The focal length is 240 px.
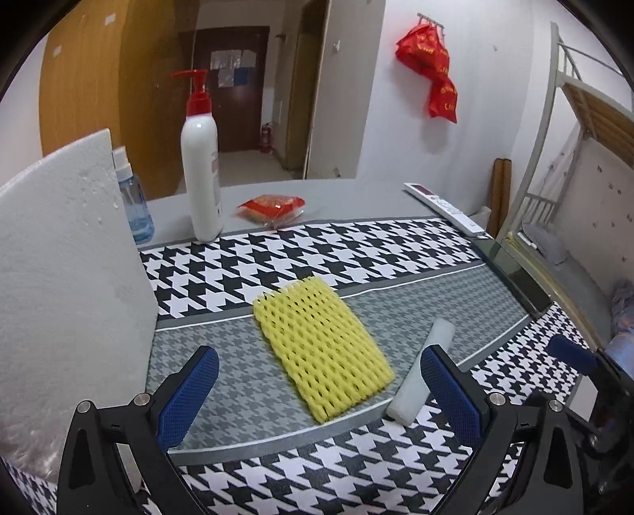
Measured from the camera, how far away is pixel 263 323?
0.608ft

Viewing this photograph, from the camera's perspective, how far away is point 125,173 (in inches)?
7.93

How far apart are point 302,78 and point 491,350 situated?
2.75 meters

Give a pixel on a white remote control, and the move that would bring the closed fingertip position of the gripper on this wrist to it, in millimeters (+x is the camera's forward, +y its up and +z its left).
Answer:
(446, 208), offset (264, 159, -236)

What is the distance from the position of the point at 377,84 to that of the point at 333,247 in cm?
117.8

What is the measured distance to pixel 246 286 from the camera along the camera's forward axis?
22.5cm

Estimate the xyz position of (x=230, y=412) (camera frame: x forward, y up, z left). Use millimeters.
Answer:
(137, -92, 59)

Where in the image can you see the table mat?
(222, 356)

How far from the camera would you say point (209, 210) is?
24.6 centimetres

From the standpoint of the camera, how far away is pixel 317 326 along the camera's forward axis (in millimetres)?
182

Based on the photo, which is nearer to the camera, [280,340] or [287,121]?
[280,340]

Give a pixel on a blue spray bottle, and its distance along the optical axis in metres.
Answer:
(135, 206), 0.234 metres

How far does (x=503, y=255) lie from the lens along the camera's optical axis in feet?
1.03

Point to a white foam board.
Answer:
(67, 277)

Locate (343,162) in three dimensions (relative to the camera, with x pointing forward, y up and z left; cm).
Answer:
(139.9, 70.3, -15.5)

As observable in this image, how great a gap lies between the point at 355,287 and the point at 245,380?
13.6 centimetres

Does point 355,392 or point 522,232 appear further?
point 522,232

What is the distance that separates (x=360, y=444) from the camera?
0.13 m

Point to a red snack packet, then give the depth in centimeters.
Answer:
(274,208), 29.8 centimeters

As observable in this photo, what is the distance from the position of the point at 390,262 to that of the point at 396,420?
18.0cm

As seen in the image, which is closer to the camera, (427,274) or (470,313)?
(470,313)

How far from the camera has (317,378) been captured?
0.502 feet

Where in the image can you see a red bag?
(434, 67)
